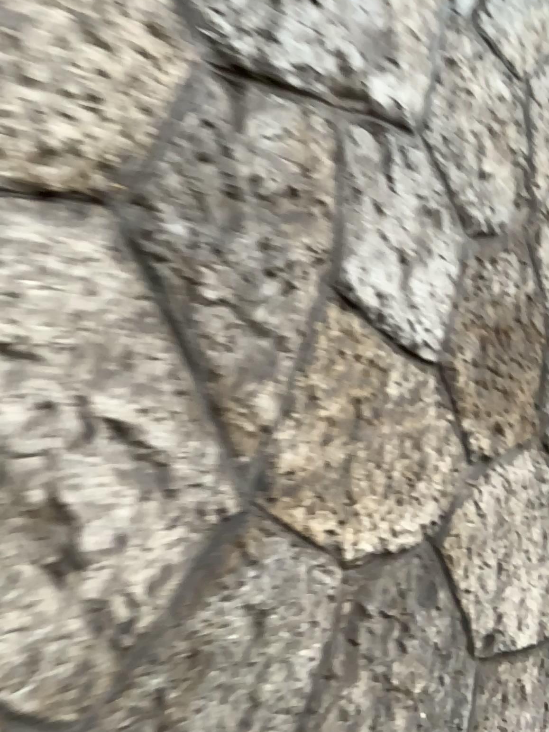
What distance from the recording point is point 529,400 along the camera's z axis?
1.48 metres

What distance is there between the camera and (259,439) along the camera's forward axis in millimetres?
930

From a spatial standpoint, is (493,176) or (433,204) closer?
(433,204)

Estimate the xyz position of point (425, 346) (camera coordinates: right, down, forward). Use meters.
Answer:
(0.24, -0.03, 1.21)

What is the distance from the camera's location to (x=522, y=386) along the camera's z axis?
4.74 ft

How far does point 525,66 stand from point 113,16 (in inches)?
38.5

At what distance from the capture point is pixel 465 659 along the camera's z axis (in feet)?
4.36

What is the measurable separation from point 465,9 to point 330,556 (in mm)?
942

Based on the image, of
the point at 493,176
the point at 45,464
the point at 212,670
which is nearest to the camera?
the point at 45,464

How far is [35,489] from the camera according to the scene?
0.72 m

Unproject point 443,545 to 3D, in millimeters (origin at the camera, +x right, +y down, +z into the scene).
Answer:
(282, 300, 1282)

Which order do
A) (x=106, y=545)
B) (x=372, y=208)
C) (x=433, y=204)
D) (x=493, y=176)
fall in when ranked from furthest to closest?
1. (x=493, y=176)
2. (x=433, y=204)
3. (x=372, y=208)
4. (x=106, y=545)

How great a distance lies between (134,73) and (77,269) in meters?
0.22

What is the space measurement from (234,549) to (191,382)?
0.21 meters

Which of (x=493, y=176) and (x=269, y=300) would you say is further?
(x=493, y=176)

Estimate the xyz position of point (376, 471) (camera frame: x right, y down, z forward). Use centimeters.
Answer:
(15, 15, 111)

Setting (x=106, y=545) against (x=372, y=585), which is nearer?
(x=106, y=545)

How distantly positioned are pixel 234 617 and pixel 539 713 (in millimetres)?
956

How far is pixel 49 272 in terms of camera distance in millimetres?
723

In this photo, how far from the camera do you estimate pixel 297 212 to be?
3.19 feet

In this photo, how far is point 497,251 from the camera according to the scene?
1384 mm

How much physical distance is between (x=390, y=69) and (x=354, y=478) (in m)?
0.60

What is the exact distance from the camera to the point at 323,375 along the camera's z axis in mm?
1022
